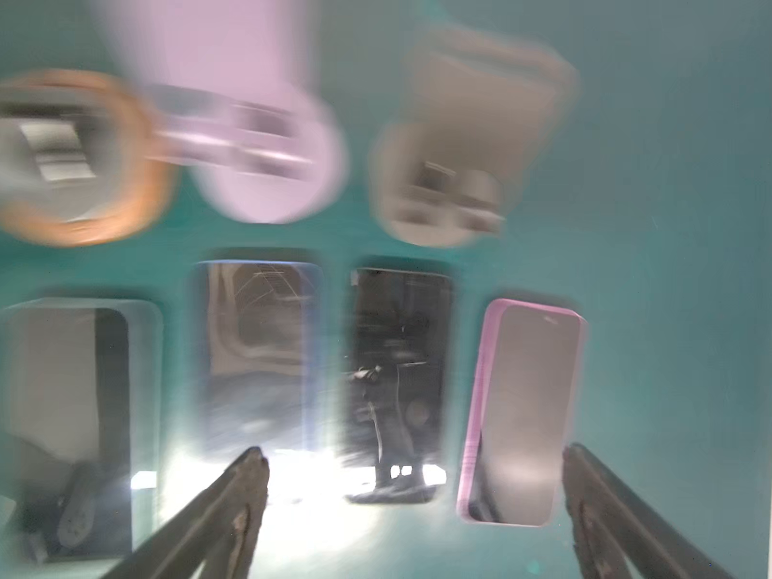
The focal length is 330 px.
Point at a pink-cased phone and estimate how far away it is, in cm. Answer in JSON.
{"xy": [522, 411], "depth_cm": 24.1}
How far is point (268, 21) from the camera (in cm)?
21.1
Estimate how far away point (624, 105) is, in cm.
24.9
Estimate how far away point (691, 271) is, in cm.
26.0
